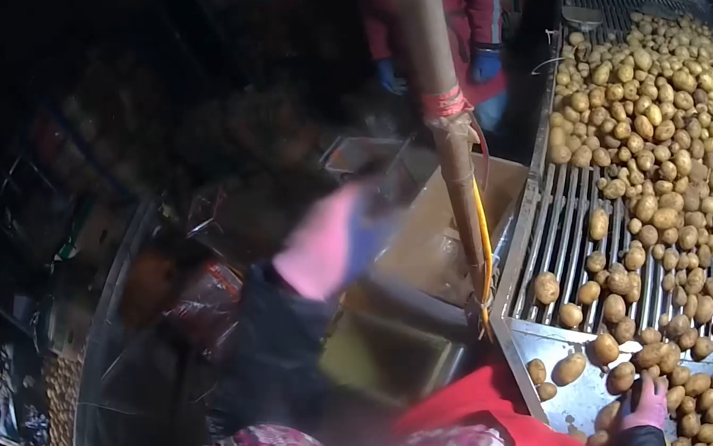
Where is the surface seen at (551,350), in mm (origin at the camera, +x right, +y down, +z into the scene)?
(373, 257, 527)

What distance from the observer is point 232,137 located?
252.6cm

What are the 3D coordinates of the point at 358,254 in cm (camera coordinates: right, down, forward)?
(0.2, 2.9, 29.8)

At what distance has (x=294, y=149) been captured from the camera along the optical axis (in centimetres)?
236.6

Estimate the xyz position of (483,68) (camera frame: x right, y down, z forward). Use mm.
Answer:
(464, -592, 1077)

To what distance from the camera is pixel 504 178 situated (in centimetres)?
83.4

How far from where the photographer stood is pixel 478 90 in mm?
1178

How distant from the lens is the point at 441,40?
195mm

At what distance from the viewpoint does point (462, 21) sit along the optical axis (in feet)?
3.279

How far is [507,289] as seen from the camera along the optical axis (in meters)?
0.583

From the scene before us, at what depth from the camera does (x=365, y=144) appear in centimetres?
120.3

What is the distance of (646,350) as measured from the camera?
411 mm
